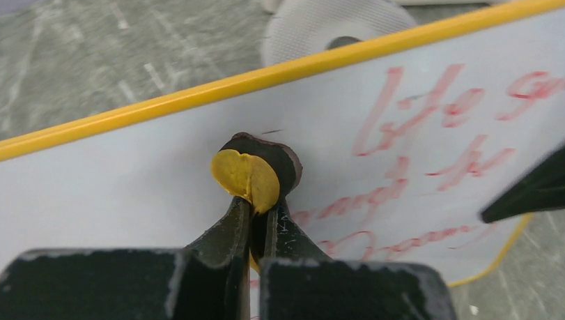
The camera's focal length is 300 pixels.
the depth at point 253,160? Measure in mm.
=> 115
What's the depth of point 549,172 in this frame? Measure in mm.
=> 181
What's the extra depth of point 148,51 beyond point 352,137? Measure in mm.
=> 256
